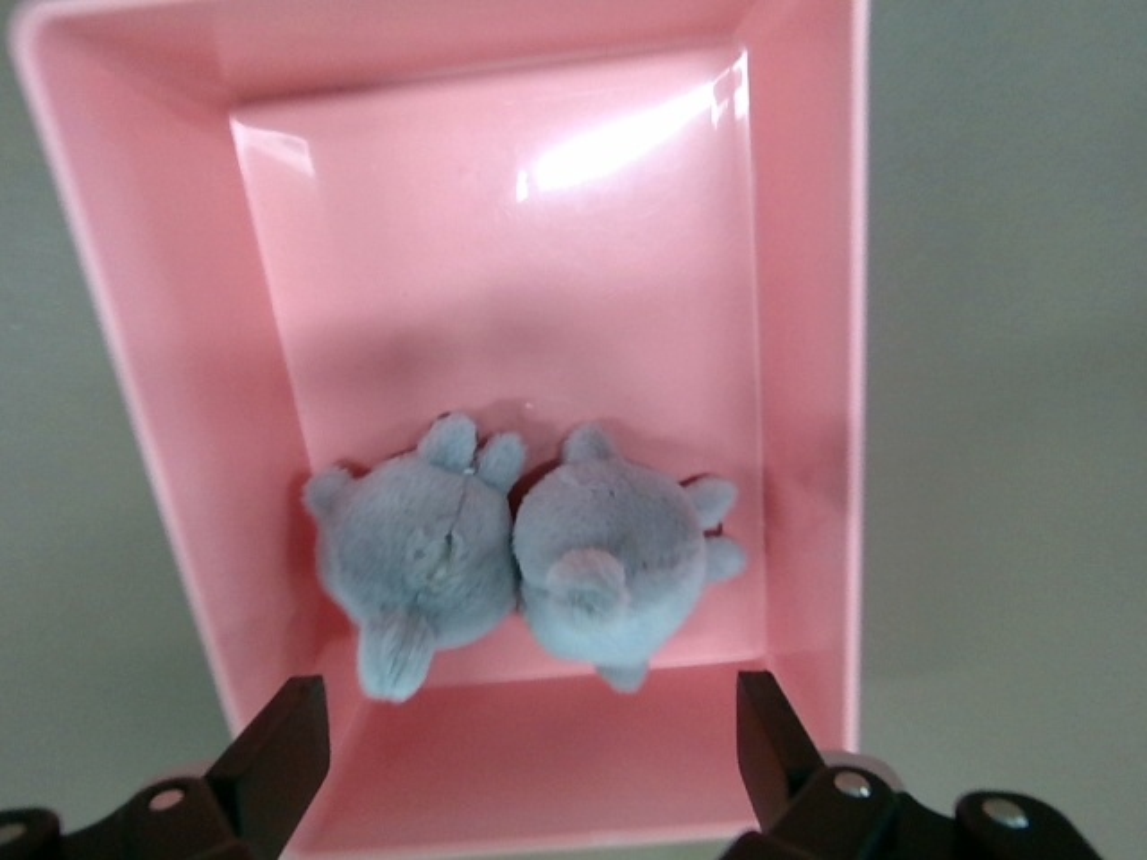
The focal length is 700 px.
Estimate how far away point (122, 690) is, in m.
0.373
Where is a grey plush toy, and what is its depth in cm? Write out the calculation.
Pixel: (416, 559)
Endpoints: (331, 594), (510, 525)
Apparent span = √((510 − 331)² + (594 − 525)²) = 192 px
True span ≈ 7.8 cm
Depth = focal length × true span ÷ apparent span = 700 × 7.8 ÷ 192 = 28.4 cm
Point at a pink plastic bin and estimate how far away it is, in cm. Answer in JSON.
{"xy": [364, 219], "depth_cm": 29.5}
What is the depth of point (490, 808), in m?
0.305
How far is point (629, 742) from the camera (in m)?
0.331
